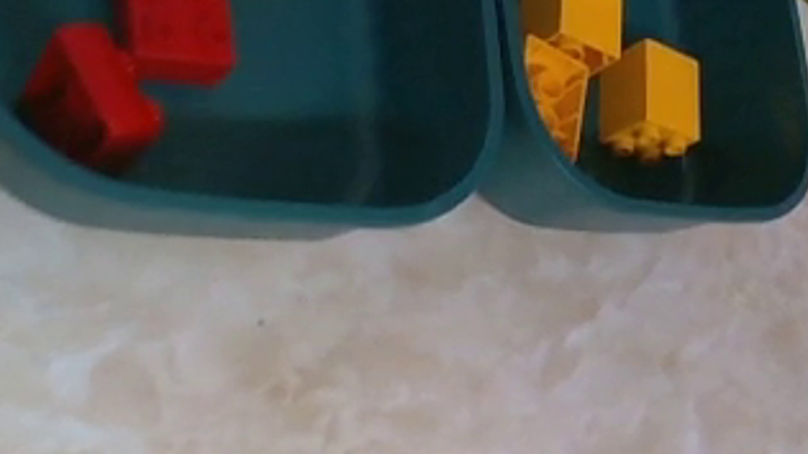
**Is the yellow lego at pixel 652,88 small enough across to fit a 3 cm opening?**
No.

